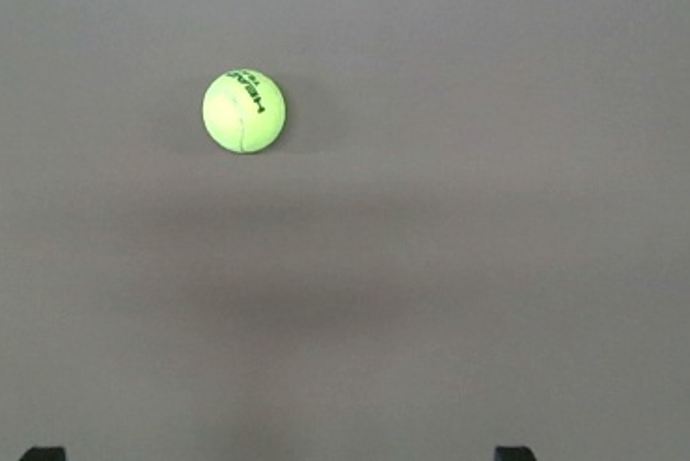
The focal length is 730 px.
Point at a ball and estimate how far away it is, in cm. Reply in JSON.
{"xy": [241, 103], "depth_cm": 56.2}
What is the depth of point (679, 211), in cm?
63.6
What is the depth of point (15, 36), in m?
0.602
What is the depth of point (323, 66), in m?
0.607
